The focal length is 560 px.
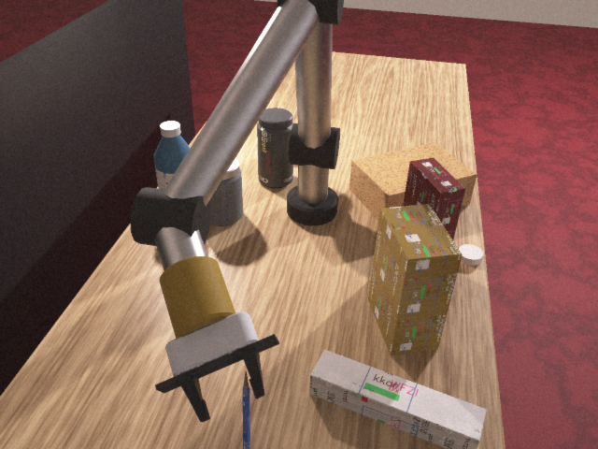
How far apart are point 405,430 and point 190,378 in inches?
9.92

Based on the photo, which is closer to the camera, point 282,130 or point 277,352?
point 277,352

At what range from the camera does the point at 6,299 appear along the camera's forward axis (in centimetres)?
102.6

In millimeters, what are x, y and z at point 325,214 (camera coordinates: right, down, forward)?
(44, -16, 927)

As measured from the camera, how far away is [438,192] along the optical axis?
2.342ft

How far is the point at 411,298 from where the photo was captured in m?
0.661

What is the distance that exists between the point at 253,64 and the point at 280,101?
0.694 m

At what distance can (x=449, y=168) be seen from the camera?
976mm

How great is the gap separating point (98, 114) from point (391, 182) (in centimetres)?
70.8

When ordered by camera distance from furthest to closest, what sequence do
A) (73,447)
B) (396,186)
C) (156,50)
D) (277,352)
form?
(156,50) > (396,186) > (277,352) > (73,447)

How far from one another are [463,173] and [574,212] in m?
1.805

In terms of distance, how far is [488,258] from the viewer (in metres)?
2.230

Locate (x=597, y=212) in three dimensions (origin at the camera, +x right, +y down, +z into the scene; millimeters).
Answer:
(1340, -52, 2505)

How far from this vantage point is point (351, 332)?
0.750 metres

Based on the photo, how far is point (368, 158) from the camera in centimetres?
99.9

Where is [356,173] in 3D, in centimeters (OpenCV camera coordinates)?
(10.2, -9.0, 99.0)

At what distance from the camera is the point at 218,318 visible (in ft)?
1.879

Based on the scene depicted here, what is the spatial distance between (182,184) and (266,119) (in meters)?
0.358

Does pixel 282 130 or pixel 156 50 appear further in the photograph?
pixel 156 50

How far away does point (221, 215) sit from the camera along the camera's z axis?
91.2 cm

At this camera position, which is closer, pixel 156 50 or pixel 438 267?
pixel 438 267

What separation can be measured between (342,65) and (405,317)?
39.93 inches

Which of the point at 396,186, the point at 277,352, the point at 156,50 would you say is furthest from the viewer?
the point at 156,50
